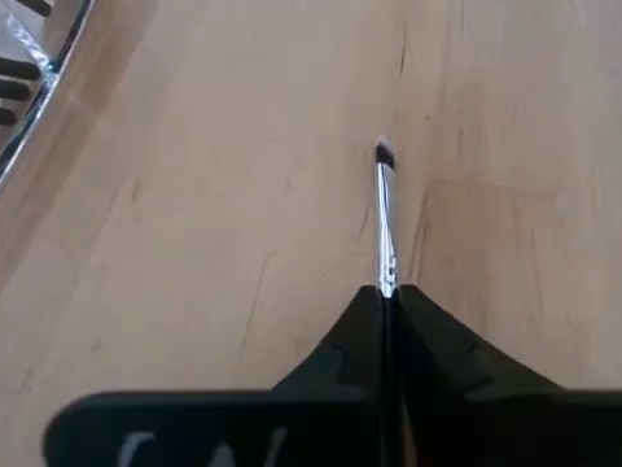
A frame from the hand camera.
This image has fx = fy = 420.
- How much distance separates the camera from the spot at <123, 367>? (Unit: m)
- 0.107 m
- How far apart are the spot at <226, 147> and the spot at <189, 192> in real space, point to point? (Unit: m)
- 0.017 m
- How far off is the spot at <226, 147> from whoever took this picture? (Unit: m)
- 0.126 m
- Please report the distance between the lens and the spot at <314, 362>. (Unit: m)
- 0.067 m
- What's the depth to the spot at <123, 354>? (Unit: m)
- 0.108 m
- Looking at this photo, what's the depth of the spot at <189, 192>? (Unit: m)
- 0.123 m
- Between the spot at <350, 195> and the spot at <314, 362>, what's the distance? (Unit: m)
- 0.057 m
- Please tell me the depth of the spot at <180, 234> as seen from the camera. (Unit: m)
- 0.118 m
